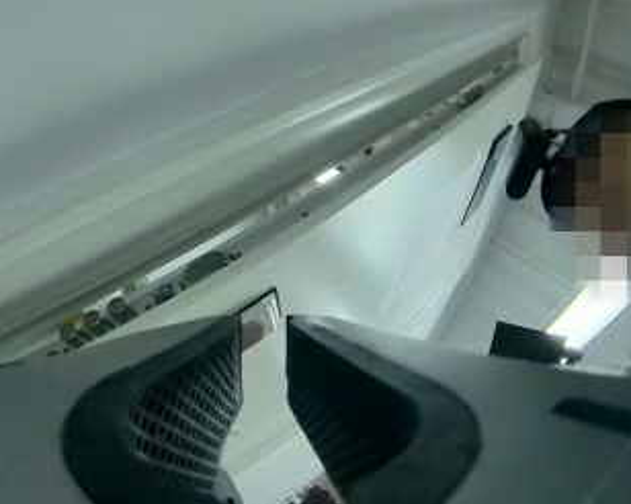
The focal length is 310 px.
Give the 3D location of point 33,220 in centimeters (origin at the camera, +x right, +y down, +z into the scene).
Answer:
(-17.7, -0.9, 15.1)

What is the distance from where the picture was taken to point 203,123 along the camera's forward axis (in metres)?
0.199

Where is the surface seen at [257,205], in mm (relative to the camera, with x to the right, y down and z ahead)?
(-51, -39, 267)

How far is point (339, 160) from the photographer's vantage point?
30.6 cm

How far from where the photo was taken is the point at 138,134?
0.564ft

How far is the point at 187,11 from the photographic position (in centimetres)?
14.5

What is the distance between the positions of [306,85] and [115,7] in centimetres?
16.3

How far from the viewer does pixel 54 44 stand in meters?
0.107

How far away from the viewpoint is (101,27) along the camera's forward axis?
119 mm

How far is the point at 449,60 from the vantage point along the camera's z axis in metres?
0.364

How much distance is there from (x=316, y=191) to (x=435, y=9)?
283mm

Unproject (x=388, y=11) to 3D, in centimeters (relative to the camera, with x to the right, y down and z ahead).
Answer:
(8.5, -24.2, 25.6)

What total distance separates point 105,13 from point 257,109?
0.131 meters

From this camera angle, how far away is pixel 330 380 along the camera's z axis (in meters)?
0.093

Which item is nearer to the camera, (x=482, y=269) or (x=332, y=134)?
(x=332, y=134)

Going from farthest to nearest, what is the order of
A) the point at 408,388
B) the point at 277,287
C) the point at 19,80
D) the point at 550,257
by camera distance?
the point at 550,257 > the point at 277,287 > the point at 19,80 > the point at 408,388

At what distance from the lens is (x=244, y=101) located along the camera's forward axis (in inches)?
8.28

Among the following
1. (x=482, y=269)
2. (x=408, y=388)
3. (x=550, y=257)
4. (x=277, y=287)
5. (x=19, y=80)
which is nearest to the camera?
(x=408, y=388)

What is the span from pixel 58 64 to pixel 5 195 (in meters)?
0.090

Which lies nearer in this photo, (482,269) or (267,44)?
(267,44)

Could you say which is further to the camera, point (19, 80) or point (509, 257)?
point (509, 257)

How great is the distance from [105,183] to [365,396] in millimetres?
195

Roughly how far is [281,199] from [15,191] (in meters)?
0.211
